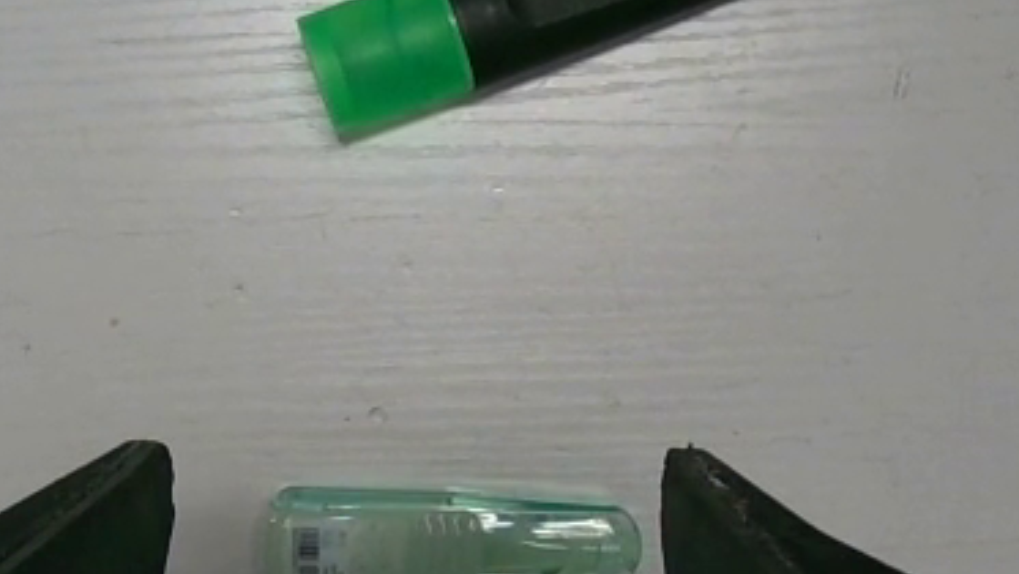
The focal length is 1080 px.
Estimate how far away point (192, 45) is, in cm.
23.9
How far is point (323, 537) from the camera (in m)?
0.237
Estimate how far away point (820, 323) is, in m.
0.249
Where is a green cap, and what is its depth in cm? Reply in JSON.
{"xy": [389, 53], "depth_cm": 22.7}
